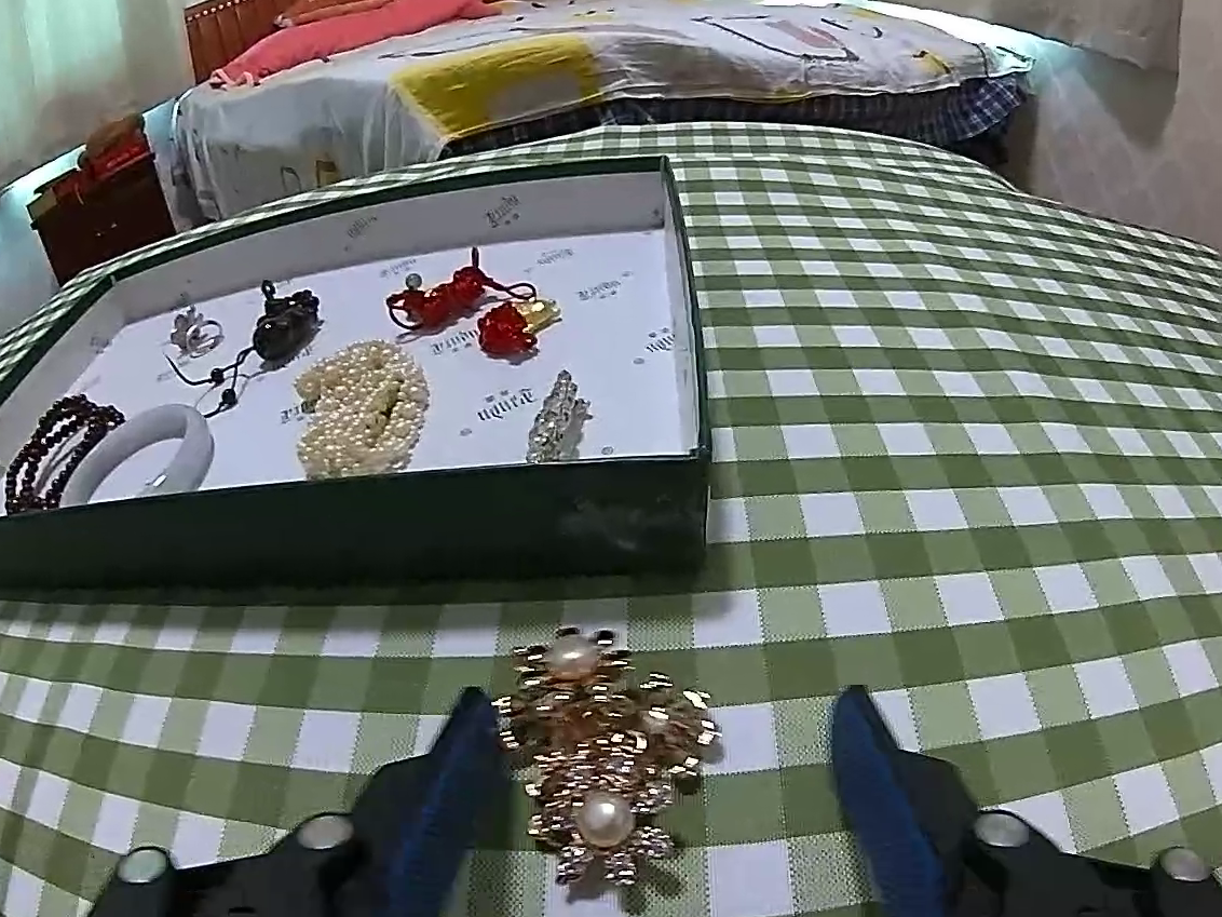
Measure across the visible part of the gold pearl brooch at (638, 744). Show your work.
True span ≈ 3.8 cm
Edges: (527, 778), (714, 721)
Span in the image = √((714 − 527)² + (778 − 721)²) = 195 px
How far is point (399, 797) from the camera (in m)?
0.08
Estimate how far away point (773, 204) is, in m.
0.32
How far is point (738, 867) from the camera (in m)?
0.11
